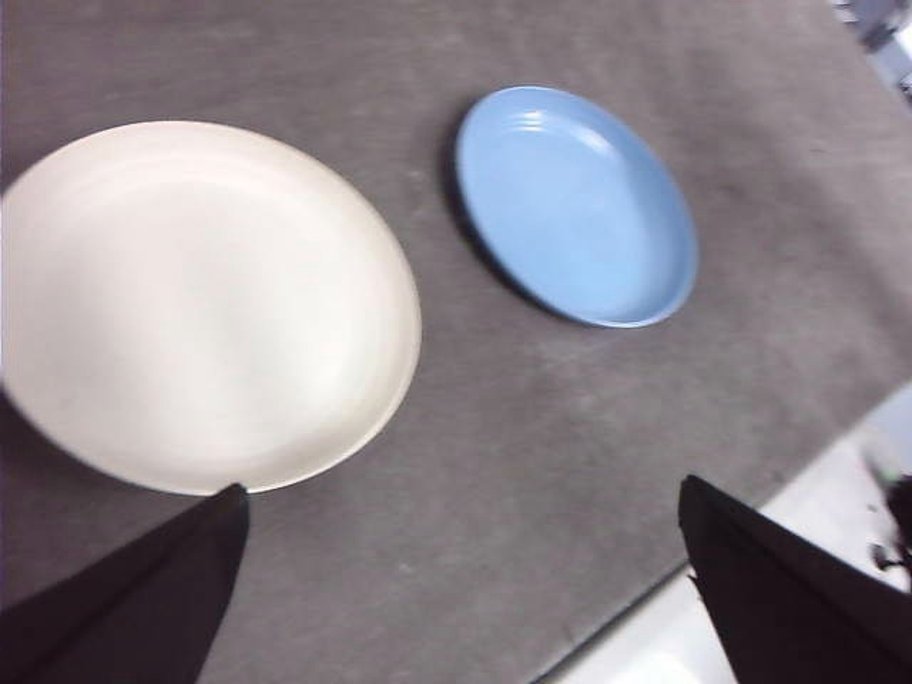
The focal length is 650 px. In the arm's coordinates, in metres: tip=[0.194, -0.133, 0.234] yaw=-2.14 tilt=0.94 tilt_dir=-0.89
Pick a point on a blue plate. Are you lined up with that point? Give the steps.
Blue plate: pixel (574, 205)
Where the gripper would land, going straight down: (280, 625)
Gap right in the image ≈ 0.180 m
Gap up in the image ≈ 0.301 m
Image right, in the arm's axes = (cos(yaw), sin(yaw)) = (cos(-2.14), sin(-2.14)) = (-0.539, -0.842)
Image up, in the arm's axes = (-sin(yaw), cos(yaw)) = (0.842, -0.539)
Move = gap right * image right + gap up * image up = 0.180 * (-0.539, -0.842) + 0.301 * (0.842, -0.539) = (0.156, -0.314) m
New position = tip + move = (0.194, -0.133) + (0.156, -0.314) = (0.350, -0.447) m
Distance to move = sqrt(0.156^2 + (-0.314)^2) = 0.351 m
Lined up (within 0.02 m)? 0.351 >= 0.02, so no
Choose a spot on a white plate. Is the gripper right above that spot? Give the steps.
White plate: pixel (214, 319)
Where the gripper would land, going straight down: (280, 625)
Gap right in the image ≈ -0.055 m
Gap up in the image ≈ 0.142 m
Image right, in the arm's axes = (cos(yaw), sin(yaw)) = (cos(-2.14), sin(-2.14)) = (-0.539, -0.842)
Image up, in the arm's axes = (-sin(yaw), cos(yaw)) = (0.842, -0.539)
Move = gap right * image right + gap up * image up = -0.055 * (-0.539, -0.842) + 0.142 * (0.842, -0.539) = (0.149, -0.030) m
New position = tip + move = (0.194, -0.133) + (0.149, -0.030) = (0.343, -0.163) m
Distance to move = sqrt(0.149^2 + (-0.030)^2) = 0.152 m
Lined up (within 0.02 m)? 0.152 >= 0.02, so no
